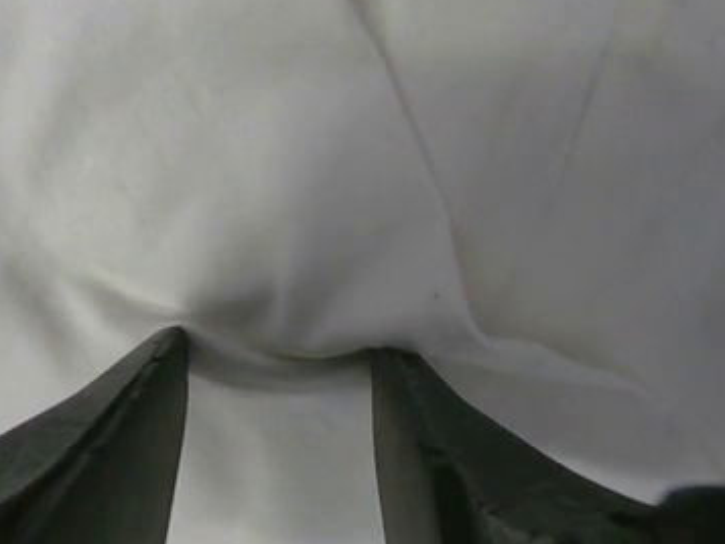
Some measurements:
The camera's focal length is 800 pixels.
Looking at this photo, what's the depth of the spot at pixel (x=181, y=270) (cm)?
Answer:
14.9
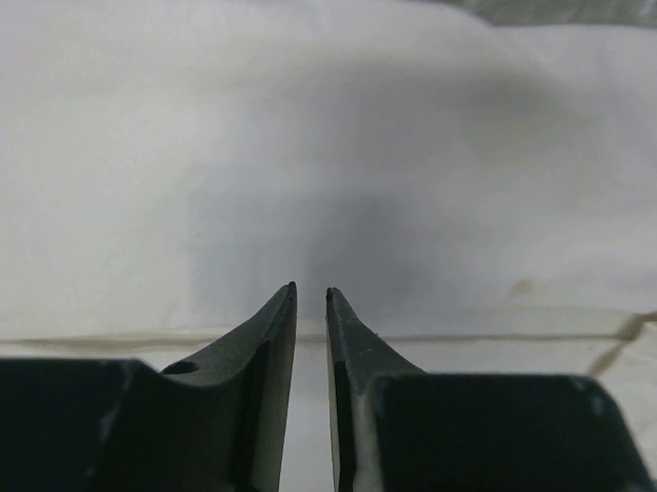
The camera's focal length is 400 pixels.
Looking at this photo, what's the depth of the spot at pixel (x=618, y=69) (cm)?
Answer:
16.3
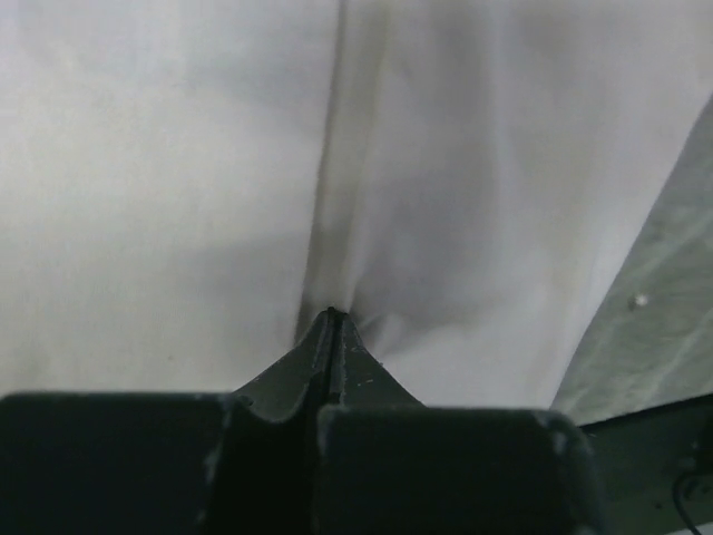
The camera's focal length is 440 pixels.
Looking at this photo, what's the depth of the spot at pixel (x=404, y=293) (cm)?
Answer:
15.3
